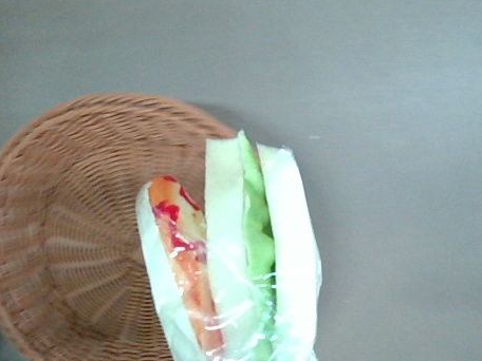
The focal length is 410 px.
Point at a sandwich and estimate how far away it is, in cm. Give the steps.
Location: (235, 280)
Edges: (161, 321), (319, 288)
Apparent span = √((319 - 161)² + (321 - 288)²) = 161 px
Actual span ≈ 4.5 cm
Distance from the camera = focal length · actual span / apparent span = 410 · 4.5 / 161 = 11.5 cm
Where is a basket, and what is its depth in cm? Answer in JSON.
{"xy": [62, 258], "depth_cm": 40.1}
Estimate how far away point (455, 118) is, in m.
0.380
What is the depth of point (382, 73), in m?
0.372
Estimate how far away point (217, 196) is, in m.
0.127
